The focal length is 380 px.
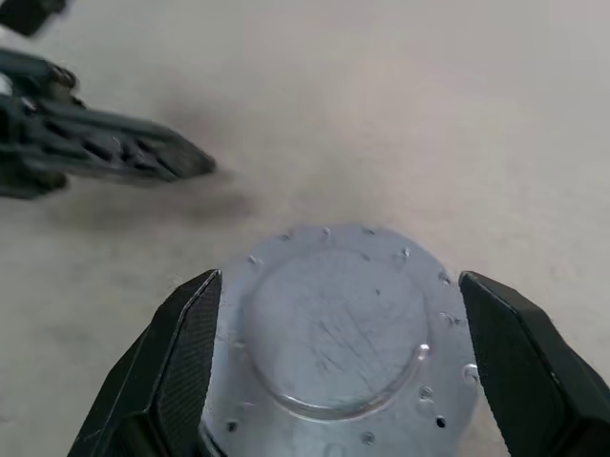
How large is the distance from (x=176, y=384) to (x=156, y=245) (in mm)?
108

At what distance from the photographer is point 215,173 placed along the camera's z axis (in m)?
0.197

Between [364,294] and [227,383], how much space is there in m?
0.048

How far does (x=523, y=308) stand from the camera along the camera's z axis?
78mm

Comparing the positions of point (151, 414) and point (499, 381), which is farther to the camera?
point (499, 381)

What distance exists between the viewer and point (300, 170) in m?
0.198

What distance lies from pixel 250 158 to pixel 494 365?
158 mm

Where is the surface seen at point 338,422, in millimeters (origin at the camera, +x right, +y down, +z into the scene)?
(9, 50, 96)

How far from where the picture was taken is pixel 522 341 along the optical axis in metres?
0.074

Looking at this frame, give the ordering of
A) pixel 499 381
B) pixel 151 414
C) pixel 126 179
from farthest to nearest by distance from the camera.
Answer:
1. pixel 126 179
2. pixel 499 381
3. pixel 151 414

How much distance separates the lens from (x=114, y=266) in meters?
0.158

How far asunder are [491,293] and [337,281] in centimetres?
4.9

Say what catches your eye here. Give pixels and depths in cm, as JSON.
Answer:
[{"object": "silvery-grey lid", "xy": [333, 328], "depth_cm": 11.2}]

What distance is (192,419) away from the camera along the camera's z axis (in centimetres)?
7.2

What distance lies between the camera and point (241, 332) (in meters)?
0.114

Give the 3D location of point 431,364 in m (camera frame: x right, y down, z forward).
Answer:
(0.035, 0.038, 0.104)

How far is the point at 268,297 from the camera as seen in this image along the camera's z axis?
0.121 meters

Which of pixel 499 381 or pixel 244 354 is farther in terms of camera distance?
pixel 244 354
